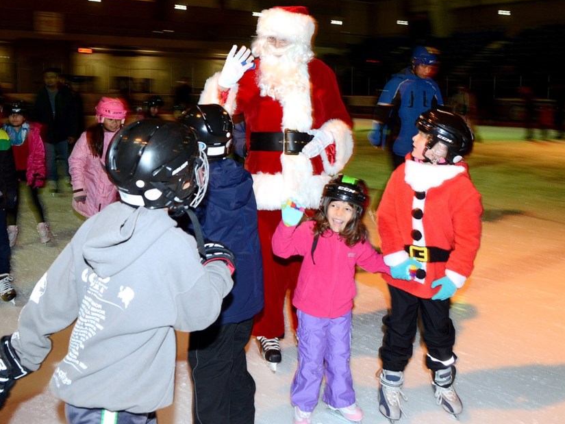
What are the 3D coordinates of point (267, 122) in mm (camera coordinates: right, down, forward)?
(-84, -495, 3560)

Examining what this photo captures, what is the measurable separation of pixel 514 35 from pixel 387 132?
2591 centimetres

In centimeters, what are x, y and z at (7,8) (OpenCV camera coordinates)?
(-1037, -766, 2399)

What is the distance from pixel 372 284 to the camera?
4893mm

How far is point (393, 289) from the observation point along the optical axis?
3027mm

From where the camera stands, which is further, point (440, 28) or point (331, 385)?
point (440, 28)

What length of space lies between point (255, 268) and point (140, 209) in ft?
3.04

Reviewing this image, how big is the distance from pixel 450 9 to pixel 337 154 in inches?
1223

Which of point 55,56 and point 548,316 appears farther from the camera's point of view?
point 55,56

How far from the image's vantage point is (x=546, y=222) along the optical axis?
687 centimetres

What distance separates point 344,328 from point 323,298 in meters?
0.18

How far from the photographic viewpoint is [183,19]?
28402mm

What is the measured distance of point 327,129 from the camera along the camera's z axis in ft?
11.9

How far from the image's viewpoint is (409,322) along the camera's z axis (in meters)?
3.02

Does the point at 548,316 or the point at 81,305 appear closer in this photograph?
the point at 81,305

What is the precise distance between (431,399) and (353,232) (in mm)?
972

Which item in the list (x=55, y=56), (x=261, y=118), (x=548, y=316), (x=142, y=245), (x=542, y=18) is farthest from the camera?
(x=542, y=18)

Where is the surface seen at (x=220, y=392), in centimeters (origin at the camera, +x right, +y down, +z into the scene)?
(-24, 71, 253)

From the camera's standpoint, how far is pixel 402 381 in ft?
10.0

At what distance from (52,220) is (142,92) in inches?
687

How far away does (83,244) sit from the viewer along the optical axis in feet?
5.90

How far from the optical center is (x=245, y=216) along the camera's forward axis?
2.59 metres

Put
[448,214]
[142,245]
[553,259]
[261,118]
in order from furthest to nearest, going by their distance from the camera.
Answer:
[553,259]
[261,118]
[448,214]
[142,245]
